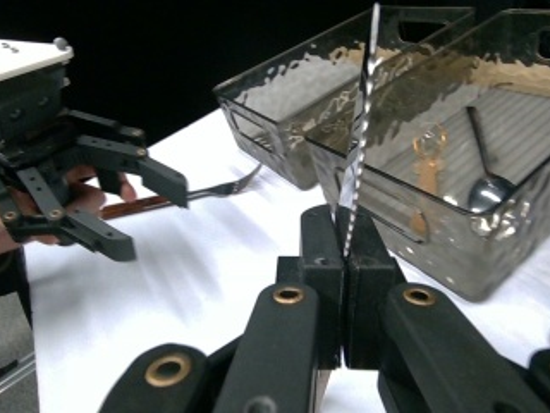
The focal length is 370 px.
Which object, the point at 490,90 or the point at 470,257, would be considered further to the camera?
the point at 490,90

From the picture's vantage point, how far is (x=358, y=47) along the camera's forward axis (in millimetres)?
506

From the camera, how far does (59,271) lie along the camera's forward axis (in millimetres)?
397

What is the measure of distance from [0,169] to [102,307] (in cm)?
14.3

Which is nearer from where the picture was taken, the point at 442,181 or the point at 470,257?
the point at 470,257

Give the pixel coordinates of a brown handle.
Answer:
[136, 207]

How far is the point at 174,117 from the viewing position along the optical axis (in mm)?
947

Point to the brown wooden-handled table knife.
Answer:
[358, 129]

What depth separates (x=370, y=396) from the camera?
20.3 centimetres

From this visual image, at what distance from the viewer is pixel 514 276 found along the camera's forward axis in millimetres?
226

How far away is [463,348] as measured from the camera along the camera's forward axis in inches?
2.18

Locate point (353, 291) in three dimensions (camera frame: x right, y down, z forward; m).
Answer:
(0.016, 0.018, 0.078)

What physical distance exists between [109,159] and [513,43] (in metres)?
0.392

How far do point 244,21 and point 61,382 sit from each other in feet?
3.007

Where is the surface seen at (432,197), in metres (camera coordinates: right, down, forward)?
(0.084, -0.005, 0.196)

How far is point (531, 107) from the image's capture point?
1.135 feet

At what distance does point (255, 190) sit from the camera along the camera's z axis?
0.392 meters

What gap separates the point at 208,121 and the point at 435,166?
14.05 inches

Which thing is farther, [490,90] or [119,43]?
[119,43]
